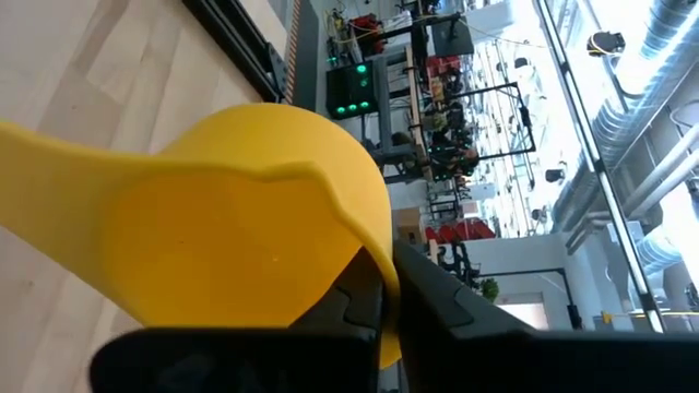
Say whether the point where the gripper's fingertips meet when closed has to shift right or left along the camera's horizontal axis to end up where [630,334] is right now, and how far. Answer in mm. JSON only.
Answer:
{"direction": "right", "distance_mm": 17}

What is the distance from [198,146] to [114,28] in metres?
0.296

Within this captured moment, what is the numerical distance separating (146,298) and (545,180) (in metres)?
4.840

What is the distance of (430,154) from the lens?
3.602 metres

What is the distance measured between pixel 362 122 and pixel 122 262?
378.1 cm

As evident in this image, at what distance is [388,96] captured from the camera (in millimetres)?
3455

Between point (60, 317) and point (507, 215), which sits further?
point (507, 215)

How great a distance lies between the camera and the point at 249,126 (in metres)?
0.095

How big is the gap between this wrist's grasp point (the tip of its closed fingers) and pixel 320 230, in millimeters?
27

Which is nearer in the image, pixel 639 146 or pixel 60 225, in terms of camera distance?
pixel 60 225

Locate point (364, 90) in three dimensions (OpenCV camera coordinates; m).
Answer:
(0.144, -1.032, 3.451)

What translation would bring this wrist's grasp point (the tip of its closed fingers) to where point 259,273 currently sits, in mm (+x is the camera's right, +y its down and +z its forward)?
(-44, 10, 20)

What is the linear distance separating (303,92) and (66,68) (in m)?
2.759

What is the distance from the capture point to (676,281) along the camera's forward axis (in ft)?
10.412

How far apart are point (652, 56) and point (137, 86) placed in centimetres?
408.6

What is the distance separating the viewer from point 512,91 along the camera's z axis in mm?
3951

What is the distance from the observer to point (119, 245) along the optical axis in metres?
0.098

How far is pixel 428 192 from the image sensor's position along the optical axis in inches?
180.05

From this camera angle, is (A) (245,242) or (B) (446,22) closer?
(A) (245,242)

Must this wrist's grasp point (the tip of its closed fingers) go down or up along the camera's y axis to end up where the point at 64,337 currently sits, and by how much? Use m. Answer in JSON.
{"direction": "down", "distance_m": 0.075}

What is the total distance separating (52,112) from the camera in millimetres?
242

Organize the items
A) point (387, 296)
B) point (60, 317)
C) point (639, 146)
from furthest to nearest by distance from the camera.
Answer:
point (639, 146), point (60, 317), point (387, 296)

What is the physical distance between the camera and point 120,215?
0.094m

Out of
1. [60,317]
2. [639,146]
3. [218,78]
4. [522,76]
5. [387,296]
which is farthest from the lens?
[522,76]

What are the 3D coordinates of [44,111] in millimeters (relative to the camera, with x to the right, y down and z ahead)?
(-207, -57, 237)

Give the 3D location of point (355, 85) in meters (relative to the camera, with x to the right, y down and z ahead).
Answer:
(0.059, -1.084, 3.480)

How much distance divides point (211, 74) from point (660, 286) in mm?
4445
